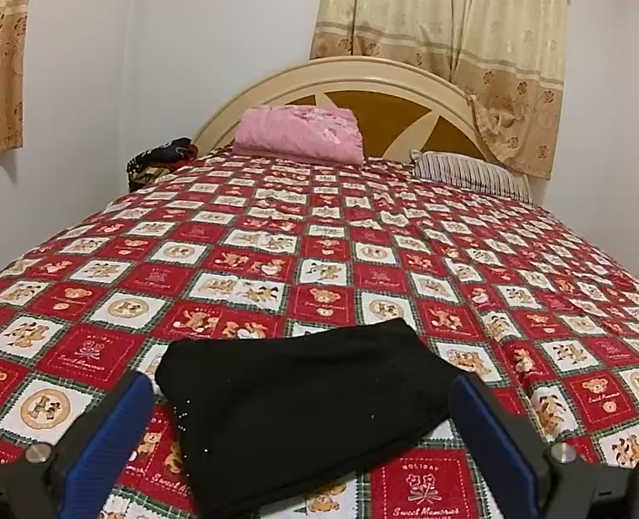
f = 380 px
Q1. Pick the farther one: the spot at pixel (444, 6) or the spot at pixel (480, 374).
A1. The spot at pixel (444, 6)

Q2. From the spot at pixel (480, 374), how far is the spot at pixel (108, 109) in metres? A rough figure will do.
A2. 2.1 m

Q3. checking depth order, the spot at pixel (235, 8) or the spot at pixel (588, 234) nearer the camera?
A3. The spot at pixel (235, 8)

